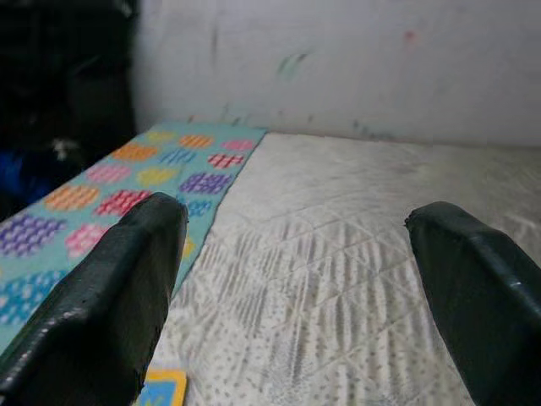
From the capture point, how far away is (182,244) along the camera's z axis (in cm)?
10.1

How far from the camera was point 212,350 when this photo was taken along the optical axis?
52.7 centimetres

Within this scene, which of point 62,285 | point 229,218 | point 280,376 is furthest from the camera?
point 229,218

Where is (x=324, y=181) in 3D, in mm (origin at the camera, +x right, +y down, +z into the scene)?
(168, -61, 1062)

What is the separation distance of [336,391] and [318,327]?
4.27 inches

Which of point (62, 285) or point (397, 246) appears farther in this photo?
point (397, 246)

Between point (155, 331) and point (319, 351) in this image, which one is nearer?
point (155, 331)

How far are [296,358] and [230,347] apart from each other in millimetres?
103

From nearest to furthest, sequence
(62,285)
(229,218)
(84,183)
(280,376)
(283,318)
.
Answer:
(62,285)
(280,376)
(283,318)
(229,218)
(84,183)

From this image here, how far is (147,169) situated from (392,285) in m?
0.81

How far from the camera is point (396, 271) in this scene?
0.69 m

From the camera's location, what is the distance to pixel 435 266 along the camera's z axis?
90 millimetres

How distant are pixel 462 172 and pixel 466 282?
122.4cm

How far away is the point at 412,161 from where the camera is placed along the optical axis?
47.89 inches

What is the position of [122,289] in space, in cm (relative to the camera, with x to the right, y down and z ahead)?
(-2.6, 1.6, 6.1)

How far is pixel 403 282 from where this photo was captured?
662 mm

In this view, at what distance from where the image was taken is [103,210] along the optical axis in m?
0.88

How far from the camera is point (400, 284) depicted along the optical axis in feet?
2.15

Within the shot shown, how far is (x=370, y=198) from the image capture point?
3.158 feet

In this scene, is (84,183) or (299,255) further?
(84,183)

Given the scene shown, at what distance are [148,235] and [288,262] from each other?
65.1 cm

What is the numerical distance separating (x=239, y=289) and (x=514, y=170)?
106.2cm

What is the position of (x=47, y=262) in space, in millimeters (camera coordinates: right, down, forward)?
(-452, 125, 697)
